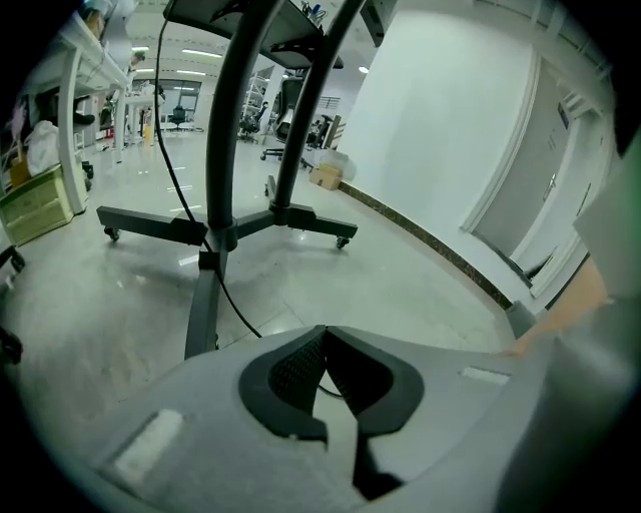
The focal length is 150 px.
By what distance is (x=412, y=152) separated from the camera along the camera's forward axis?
1.00 meters

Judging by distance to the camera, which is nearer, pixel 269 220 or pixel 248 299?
pixel 248 299

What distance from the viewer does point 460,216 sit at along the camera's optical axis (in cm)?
92.6

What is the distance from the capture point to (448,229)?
3.323ft

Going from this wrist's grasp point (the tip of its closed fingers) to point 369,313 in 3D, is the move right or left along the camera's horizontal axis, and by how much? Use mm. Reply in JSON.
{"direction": "right", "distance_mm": 121}

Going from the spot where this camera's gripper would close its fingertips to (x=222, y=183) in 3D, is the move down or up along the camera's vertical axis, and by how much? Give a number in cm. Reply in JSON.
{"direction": "up", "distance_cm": 17.4}

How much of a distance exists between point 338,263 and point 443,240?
109.7 centimetres

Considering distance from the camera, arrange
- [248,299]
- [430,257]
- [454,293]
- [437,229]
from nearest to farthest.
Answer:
[248,299]
[454,293]
[430,257]
[437,229]

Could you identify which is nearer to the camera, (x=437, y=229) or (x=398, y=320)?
(x=398, y=320)

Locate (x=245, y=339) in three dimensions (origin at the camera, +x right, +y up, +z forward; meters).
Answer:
(-0.143, -0.160, 0.244)

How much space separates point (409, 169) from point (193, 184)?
5.001ft

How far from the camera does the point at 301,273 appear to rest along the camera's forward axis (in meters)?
0.43

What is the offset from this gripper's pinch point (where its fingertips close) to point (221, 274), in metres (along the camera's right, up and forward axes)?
(-0.180, 0.019, 0.120)

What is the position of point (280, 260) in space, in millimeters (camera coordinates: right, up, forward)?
(-125, -18, 445)

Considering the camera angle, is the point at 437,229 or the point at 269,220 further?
the point at 437,229

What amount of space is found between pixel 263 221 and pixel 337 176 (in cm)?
121.3

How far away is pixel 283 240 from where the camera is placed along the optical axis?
0.52 metres

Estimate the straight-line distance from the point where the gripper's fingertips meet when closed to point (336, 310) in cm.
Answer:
27.5

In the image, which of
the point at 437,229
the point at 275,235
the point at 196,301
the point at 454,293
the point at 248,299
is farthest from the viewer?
the point at 437,229

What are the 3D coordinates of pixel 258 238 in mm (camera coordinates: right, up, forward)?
(-213, 50, 484)

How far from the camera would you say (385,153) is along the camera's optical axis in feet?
3.73

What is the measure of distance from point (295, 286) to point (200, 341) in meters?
0.26

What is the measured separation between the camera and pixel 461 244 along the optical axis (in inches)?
38.33

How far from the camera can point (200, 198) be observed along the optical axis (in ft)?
1.84

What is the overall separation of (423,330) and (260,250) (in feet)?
1.86

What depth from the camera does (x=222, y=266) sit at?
0.24 meters

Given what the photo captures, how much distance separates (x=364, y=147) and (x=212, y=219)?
4.866 feet
